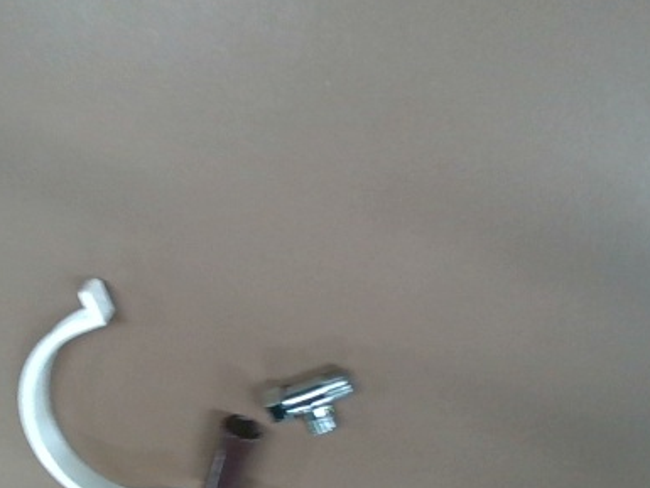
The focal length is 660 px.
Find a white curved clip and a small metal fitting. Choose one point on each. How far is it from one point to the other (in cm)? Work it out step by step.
White curved clip: pixel (51, 448), depth ~ 49.1 cm
Small metal fitting: pixel (309, 397), depth ~ 44.9 cm
Offset in the image plane ~ 19.7 cm
Depth offset = 49.1 - 44.9 = 4.2 cm
Distance = sqrt(offset in the image plane**2 + depth offset**2) = sqrt(19.7**2 + 4.2**2) = 20.1 cm
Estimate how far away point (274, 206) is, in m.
0.426
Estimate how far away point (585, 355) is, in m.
0.431
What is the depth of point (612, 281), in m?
0.413
